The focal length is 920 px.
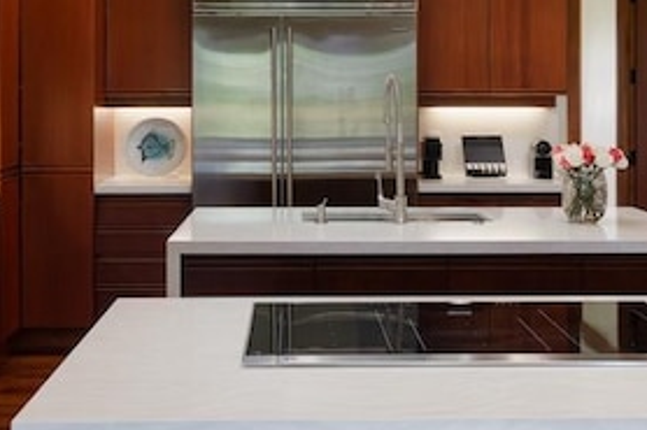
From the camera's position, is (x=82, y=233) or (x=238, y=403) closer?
(x=238, y=403)

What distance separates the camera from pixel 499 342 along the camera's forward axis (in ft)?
6.05

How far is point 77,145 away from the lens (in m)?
5.04

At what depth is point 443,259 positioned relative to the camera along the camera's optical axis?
3.20m

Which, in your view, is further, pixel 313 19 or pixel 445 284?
pixel 313 19

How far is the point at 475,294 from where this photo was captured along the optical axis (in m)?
3.23

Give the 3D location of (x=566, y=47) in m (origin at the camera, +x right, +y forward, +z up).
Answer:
(1.44, 5.42, 1.00)

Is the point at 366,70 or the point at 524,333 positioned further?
the point at 366,70

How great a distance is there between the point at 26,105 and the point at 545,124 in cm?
308

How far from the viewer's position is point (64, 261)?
511 cm

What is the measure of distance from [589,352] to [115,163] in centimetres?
430

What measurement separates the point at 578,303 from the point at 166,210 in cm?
329

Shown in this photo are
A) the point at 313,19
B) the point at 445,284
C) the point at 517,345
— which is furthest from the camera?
the point at 313,19

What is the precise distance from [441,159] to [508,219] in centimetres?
193

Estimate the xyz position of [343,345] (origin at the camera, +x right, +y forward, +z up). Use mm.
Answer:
(37, 1818, -248)

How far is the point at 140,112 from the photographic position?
559cm

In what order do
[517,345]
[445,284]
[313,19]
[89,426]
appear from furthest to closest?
[313,19] > [445,284] > [517,345] > [89,426]

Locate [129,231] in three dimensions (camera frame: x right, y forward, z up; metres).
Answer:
(-1.10, 5.17, -0.09)

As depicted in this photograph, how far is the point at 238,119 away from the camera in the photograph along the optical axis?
16.4 ft

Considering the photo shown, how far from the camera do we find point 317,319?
6.68 feet

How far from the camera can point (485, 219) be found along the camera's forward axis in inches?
147

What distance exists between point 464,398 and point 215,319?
0.69 meters

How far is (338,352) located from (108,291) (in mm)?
3644
